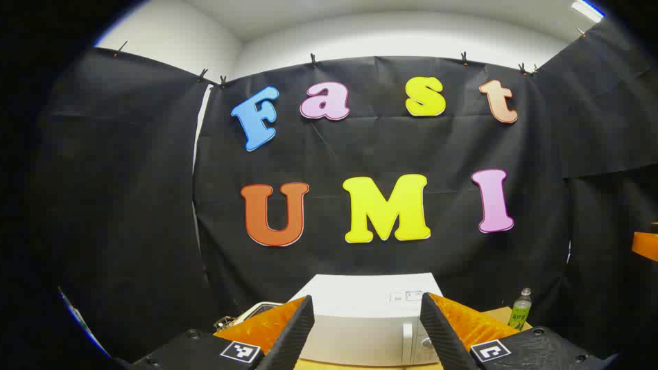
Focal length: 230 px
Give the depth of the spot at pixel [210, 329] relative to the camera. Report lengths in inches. Approx. 29.6 inches.
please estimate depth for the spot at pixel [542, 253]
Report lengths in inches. Approx. 21.2 inches.
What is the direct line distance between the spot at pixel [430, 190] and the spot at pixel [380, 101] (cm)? Approx. 47.9 centimeters.
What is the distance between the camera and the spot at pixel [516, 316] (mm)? Approx. 330 millimeters.
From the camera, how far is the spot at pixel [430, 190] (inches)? Approx. 30.9 inches.
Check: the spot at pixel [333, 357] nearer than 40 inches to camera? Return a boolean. True
